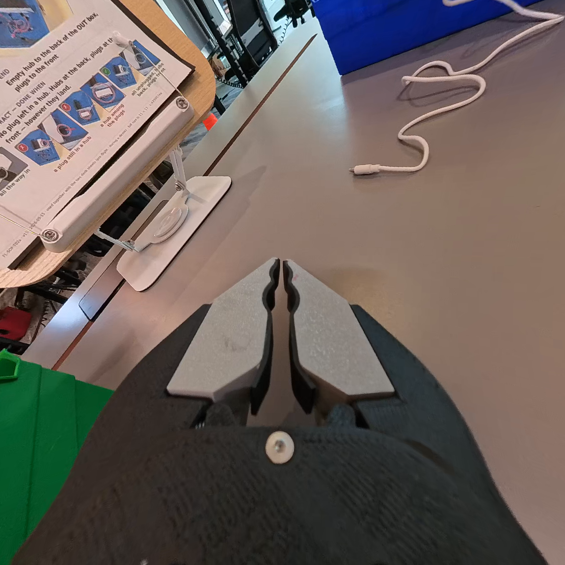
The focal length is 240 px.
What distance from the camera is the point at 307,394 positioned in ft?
0.251

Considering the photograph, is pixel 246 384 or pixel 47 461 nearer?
pixel 246 384

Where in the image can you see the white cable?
(425, 154)

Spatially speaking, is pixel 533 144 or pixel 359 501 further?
pixel 533 144

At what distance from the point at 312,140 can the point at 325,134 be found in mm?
18

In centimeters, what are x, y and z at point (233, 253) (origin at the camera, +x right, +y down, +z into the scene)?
(-5.7, -3.4, 27.8)

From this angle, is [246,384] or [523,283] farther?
[523,283]

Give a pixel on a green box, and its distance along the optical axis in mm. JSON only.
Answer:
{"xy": [36, 443], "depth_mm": 141}

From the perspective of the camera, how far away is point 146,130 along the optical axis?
248mm

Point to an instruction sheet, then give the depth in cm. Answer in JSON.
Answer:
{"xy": [61, 101], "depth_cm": 23.5}

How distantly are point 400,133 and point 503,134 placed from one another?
82 mm

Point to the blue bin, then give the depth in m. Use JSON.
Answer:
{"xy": [397, 39], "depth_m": 0.311}

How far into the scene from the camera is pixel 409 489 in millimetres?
44

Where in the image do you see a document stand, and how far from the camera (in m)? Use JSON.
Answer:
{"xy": [174, 226], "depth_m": 0.380}

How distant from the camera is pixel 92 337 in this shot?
1.122 ft

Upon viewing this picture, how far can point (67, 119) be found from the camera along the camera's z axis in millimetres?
237

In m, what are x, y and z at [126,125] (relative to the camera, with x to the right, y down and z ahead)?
(-0.166, -0.167, 0.252)

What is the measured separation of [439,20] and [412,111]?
5.53 inches

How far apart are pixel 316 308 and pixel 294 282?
20mm

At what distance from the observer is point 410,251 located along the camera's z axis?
0.172 metres

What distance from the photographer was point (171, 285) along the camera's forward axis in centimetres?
30.9

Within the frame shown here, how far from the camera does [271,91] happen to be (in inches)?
20.44
